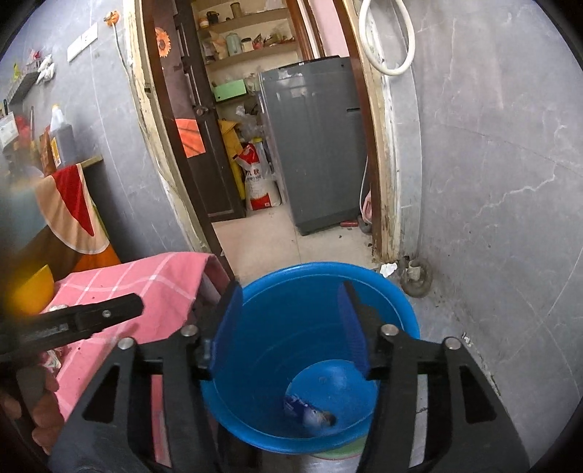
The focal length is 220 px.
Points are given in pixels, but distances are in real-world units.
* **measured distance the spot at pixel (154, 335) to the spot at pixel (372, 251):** 0.929 metres
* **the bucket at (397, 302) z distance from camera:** 0.234 metres
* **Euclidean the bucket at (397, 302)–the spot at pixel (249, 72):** 1.915 metres
